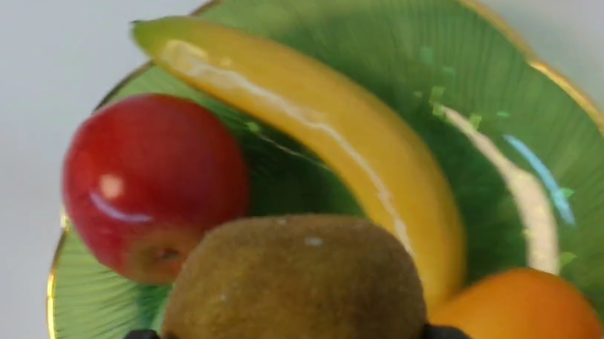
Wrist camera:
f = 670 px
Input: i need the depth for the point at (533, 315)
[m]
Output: 0.216 m
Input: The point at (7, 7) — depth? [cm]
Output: 39.6 cm
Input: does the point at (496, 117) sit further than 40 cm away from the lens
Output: No
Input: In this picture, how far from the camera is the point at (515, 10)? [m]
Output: 0.311 m
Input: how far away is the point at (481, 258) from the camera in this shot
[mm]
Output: 272 mm
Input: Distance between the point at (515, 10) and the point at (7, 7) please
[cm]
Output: 28.2 cm
